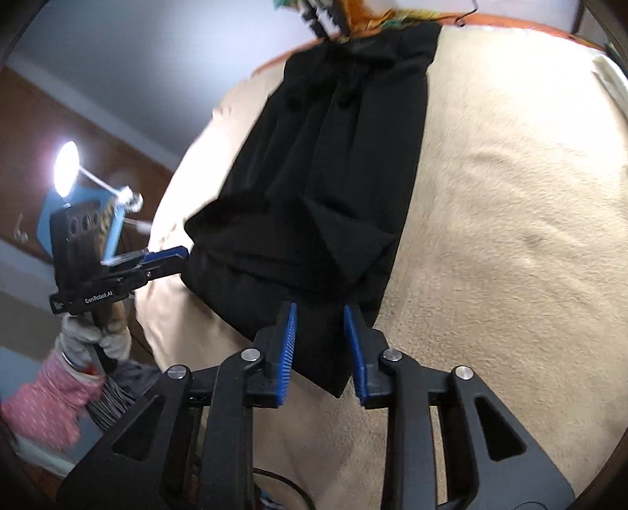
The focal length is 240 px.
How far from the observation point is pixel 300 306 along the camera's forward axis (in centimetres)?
14.6

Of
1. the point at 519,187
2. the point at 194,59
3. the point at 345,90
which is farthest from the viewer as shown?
the point at 194,59

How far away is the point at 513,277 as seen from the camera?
0.103 metres

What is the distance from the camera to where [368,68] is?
19.8cm

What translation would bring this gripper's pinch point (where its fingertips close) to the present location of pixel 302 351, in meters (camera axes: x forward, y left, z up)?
(0.006, 0.008, -0.025)

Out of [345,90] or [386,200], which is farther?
[345,90]

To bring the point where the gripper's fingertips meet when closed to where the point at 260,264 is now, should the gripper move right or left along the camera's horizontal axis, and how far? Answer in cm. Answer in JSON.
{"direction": "left", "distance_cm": 3.9}

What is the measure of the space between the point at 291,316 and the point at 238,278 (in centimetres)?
8.9

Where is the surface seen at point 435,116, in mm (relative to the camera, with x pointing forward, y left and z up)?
(163, -101, 110)

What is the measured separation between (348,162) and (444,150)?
7.5 cm

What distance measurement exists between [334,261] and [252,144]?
0.677 feet

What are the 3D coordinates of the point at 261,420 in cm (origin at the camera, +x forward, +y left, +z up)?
(15.3, 4.2, -13.6)

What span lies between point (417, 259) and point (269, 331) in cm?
9.7

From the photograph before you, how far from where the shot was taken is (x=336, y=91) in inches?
8.38

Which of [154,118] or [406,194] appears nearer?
[406,194]

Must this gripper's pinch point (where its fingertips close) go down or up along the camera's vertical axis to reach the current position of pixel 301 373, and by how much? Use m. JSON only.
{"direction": "down", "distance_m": 0.040}

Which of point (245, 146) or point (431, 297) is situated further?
point (245, 146)

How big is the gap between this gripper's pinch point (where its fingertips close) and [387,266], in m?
0.051

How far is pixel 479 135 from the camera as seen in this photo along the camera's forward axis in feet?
0.451

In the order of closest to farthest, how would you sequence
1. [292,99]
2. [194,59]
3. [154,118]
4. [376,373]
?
[376,373], [292,99], [194,59], [154,118]

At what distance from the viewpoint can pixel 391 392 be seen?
63 millimetres

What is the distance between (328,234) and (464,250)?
8.3 centimetres

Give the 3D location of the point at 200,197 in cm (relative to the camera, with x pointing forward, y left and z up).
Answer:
(31.8, 16.4, 7.3)

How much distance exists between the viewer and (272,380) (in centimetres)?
6.8

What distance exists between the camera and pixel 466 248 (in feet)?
0.407

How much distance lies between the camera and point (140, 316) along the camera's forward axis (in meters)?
0.325

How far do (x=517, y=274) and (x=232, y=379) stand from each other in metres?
0.148
